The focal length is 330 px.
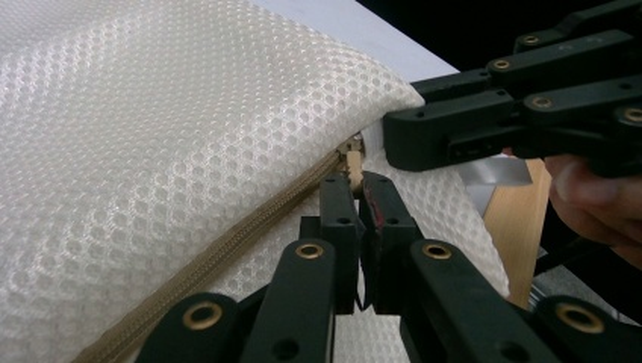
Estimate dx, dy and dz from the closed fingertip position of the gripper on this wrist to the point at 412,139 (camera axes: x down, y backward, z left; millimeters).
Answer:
(-23, -7, -24)

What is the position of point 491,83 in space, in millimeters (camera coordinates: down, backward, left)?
(-39, -131, -68)

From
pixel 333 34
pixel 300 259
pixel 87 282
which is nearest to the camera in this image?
pixel 300 259

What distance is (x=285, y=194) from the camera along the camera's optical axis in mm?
101

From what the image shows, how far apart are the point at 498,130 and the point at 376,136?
0.043 metres

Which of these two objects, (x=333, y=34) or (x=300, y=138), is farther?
(x=333, y=34)

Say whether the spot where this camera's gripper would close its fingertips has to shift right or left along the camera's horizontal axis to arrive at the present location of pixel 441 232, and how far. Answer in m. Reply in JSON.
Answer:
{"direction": "right", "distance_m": 0.036}

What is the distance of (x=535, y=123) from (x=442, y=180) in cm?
3.6

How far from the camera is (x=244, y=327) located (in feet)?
0.199

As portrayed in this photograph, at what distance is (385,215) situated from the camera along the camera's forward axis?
7.8cm

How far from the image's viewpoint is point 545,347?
0.143ft

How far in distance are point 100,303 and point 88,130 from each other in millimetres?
88

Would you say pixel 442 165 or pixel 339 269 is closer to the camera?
pixel 339 269

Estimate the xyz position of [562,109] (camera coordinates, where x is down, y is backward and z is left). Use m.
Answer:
(-0.023, -0.105, -0.078)

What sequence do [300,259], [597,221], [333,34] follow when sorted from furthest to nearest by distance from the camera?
[333,34] → [597,221] → [300,259]

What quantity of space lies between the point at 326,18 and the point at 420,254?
30.0 centimetres

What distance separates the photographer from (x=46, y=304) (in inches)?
3.71

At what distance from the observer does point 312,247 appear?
7.1 cm

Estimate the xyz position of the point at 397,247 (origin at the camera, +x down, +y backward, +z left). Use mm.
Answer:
(15, -74, -17)

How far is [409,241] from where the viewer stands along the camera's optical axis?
0.074 meters

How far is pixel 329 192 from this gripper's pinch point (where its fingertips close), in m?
0.024

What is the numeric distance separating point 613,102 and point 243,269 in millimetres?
127

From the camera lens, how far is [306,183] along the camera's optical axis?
10.6cm

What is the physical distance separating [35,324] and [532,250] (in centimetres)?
28.2

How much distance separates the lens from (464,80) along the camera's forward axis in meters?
0.134

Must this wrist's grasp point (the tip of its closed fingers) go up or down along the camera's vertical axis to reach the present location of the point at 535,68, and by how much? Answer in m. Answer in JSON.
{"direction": "up", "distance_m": 0.050}

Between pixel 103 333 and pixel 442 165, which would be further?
pixel 442 165
